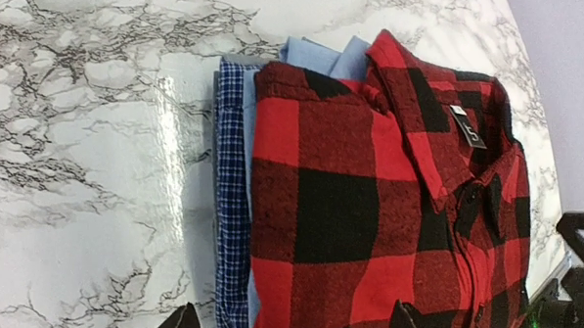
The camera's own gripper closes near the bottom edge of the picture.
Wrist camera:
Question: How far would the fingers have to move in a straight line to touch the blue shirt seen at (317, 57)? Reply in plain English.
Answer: The gap between the jaw tips and the blue shirt seen at (317, 57) is about 0.155 m.

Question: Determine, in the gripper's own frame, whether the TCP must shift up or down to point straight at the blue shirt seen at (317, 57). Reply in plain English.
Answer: In the end effector's frame, the vertical direction toward the blue shirt seen at (317, 57) is up.

